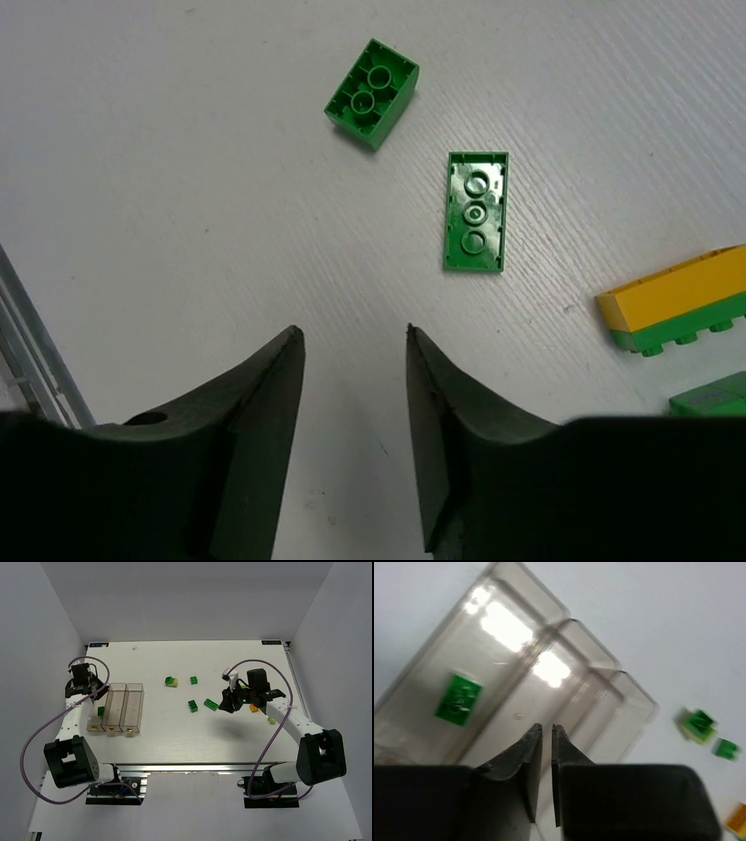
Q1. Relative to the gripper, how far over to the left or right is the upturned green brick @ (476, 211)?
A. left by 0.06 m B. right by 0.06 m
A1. B.

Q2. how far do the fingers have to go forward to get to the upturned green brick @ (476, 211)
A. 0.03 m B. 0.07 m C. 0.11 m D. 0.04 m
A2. C.

